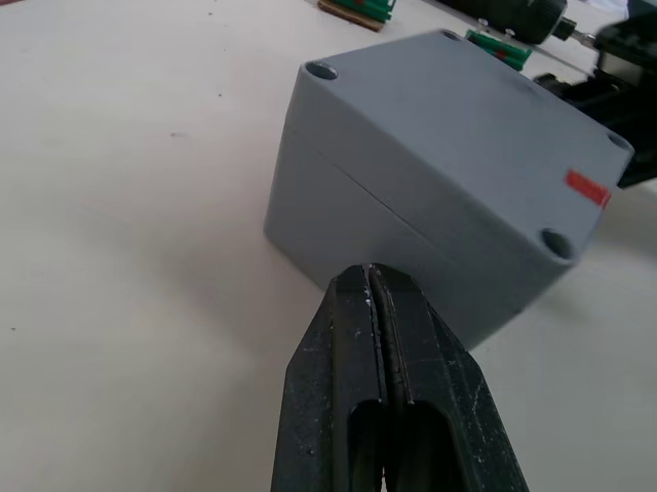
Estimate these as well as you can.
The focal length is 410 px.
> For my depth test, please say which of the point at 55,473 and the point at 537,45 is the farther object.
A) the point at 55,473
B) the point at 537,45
B
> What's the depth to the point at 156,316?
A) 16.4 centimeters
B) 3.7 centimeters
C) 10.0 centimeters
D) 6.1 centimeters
C
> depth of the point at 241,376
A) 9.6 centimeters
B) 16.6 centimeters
A
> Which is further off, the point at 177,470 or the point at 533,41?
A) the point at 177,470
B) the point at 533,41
B
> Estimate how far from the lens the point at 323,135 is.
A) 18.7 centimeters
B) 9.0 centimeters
B
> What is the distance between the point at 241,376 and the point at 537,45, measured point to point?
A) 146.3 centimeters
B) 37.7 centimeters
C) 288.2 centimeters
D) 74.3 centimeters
B
